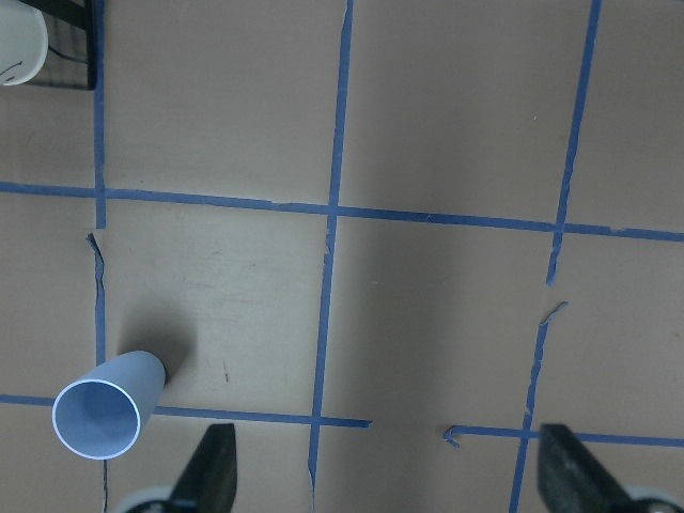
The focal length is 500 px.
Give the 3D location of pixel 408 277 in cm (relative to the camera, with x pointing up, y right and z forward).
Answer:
(-2.0, 6.8, 52.6)

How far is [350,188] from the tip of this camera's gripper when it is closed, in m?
0.372

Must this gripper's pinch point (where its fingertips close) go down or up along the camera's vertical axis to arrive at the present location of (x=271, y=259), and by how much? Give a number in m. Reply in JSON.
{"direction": "up", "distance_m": 0.057}

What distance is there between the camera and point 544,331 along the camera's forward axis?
1.772 feet

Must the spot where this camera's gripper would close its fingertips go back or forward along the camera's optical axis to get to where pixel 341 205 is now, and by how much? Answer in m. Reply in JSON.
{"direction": "forward", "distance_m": 0.352}

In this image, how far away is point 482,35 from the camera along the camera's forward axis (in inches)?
19.05

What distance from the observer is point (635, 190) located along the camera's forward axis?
514mm

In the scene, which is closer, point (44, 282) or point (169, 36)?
point (169, 36)

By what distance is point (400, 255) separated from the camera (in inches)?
20.55

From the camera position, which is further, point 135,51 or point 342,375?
point 342,375

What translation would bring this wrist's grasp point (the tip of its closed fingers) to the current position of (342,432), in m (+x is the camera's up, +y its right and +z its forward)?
(-0.138, -0.015, 0.397)

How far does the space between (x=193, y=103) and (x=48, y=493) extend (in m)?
0.471

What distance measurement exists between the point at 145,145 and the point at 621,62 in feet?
1.579

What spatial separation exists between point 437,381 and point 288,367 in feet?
0.544

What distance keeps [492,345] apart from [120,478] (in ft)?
1.465

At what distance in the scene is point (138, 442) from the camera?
1.831 feet

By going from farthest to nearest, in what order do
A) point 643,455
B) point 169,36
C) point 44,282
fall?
point 643,455
point 44,282
point 169,36

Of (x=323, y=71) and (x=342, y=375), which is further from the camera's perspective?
(x=342, y=375)

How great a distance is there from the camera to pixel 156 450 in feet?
1.836

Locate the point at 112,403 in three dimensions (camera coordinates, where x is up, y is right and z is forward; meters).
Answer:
(-0.149, -0.238, 0.508)

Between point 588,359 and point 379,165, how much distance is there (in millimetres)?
314

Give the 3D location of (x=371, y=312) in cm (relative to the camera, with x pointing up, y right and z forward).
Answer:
(-5.8, 2.9, 53.3)

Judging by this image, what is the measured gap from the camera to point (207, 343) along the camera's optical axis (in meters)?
0.537

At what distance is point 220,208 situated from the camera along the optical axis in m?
0.510

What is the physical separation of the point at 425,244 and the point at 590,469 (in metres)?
0.409

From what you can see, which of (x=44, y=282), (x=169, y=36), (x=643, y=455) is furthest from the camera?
(x=643, y=455)

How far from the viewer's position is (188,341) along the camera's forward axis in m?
0.536
